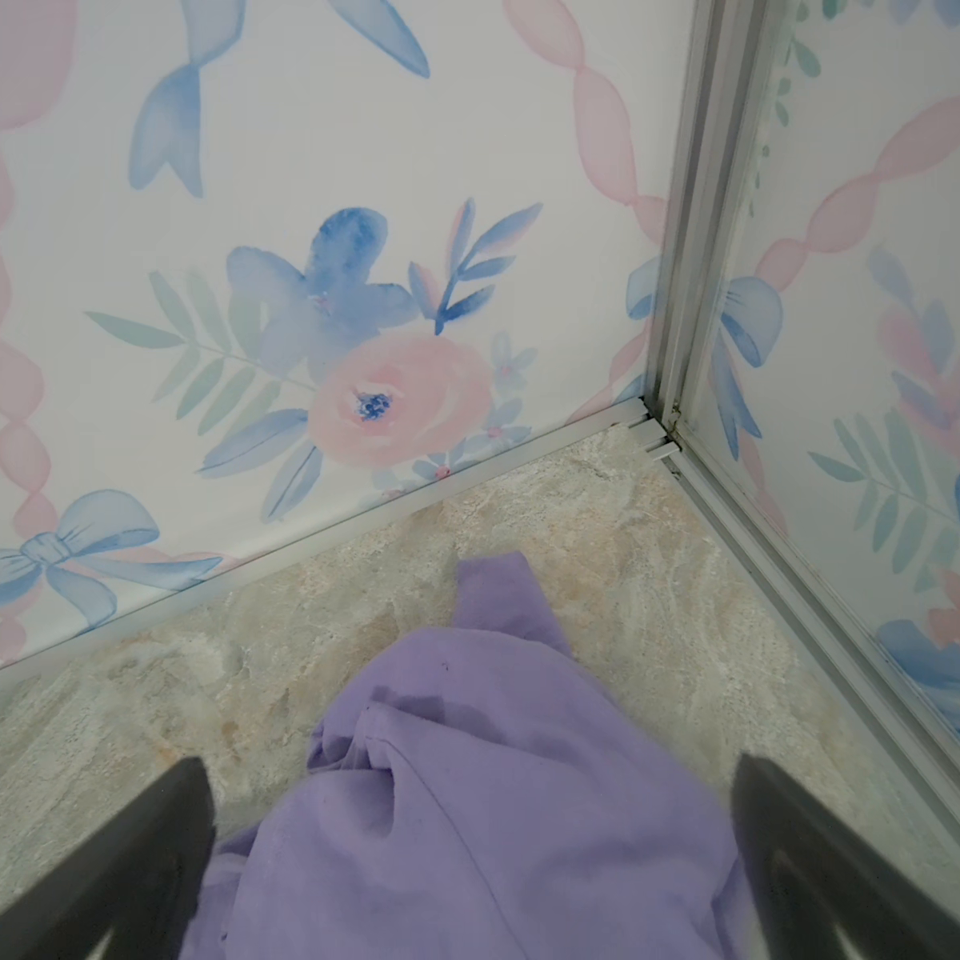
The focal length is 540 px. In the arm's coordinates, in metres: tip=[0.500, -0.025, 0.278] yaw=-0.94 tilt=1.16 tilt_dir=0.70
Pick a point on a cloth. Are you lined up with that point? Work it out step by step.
Cloth: at (490, 825)
Going straight down, the gripper lands at: (526, 874)
Error right in the picture ≈ -0.013 m
Error up in the picture ≈ 0.016 m
Picture right, in the arm's axes = (cos(yaw), sin(yaw)) = (cos(-0.94), sin(-0.94)) = (0.590, -0.808)
Picture up, in the arm's axes = (-sin(yaw), cos(yaw)) = (0.808, 0.590)
Move = error right * picture right + error up * picture up = -0.013 * (0.590, -0.808) + 0.016 * (0.808, 0.590) = (0.005, 0.020) m
Goal = tip + move = (0.500, -0.025) + (0.005, 0.020) = (0.505, -0.005) m
Length of the move = sqrt(0.005^2 + 0.020^2) = 0.021 m
Lined up (within 0.02 m)? 0.021 >= 0.02, so no
